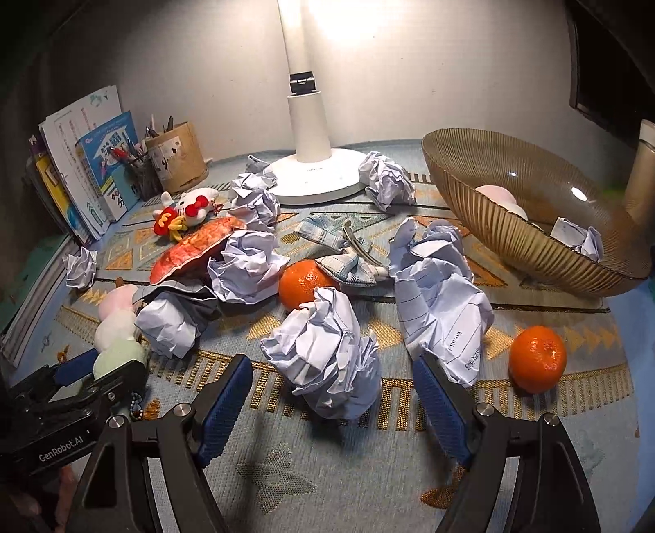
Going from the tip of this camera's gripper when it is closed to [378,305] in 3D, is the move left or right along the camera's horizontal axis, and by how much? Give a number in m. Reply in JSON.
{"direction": "right", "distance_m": 0.032}

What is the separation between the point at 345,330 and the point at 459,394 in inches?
2.17

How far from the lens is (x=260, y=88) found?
11.71 inches

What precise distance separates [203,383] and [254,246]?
0.329 feet

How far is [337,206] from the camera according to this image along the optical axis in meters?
0.260

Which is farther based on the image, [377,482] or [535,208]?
[535,208]

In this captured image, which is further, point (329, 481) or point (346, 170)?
point (346, 170)

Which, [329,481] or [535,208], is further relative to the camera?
[535,208]

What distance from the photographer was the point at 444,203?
0.249 metres

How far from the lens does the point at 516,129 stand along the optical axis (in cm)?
25.8

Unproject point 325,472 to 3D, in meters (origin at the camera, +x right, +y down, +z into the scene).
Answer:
(-0.003, 0.093, 0.105)

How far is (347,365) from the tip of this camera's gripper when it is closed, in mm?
33

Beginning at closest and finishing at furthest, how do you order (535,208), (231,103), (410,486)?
(410,486) → (535,208) → (231,103)

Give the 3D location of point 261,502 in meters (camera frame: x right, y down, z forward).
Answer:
(-0.037, 0.112, 0.095)

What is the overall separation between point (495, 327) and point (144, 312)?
23.6 centimetres

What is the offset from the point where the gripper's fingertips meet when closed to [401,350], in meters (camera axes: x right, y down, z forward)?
(0.042, 0.000, 0.018)

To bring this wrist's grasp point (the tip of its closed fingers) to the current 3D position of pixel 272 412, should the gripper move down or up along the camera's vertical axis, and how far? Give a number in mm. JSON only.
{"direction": "down", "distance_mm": 33}

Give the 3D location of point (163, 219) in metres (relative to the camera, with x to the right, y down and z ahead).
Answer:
(-0.203, -0.087, 0.250)

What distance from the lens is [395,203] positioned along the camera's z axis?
0.252 metres

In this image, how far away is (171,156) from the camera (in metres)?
0.319

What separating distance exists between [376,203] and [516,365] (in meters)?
0.198

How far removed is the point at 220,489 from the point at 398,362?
130 millimetres

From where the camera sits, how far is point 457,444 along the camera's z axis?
0.063m

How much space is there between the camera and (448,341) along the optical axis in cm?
12.2

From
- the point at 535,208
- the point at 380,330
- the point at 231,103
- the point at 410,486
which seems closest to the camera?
the point at 410,486

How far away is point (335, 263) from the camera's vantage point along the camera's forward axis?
0.153 meters

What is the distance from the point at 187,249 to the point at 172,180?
1.014ft
